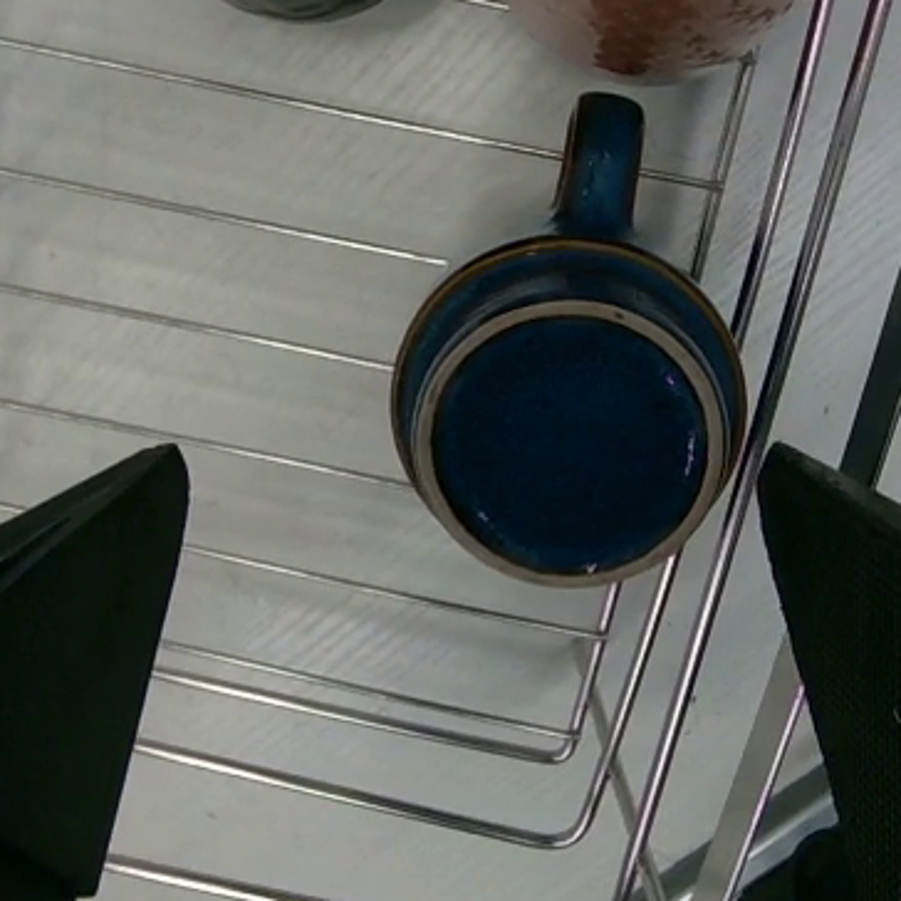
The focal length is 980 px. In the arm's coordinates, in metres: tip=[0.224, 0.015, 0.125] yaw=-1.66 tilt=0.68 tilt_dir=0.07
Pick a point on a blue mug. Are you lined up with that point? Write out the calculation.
Blue mug: at (568, 394)
Spot straight below the gripper: (473, 434)
Error right in the image ≈ 0.014 m
Error up in the image ≈ 0.007 m
Image right, in the arm's axes = (cos(yaw), sin(yaw)) = (cos(-1.66), sin(-1.66)) = (-0.089, -0.996)
Image up, in the arm's axes = (-sin(yaw), cos(yaw)) = (0.996, -0.089)
Move = error right · image right + error up · image up = 0.014 · (-0.089, -0.996) + 0.007 · (0.996, -0.089) = (0.006, -0.015) m
New position = tip + move = (0.224, 0.015) + (0.006, -0.015) = (0.230, 0.000) m
Distance to move = √(0.006² + (-0.015)²) = 0.016 m
Lined up (within 0.02 m)? 0.016 < 0.02, so yes
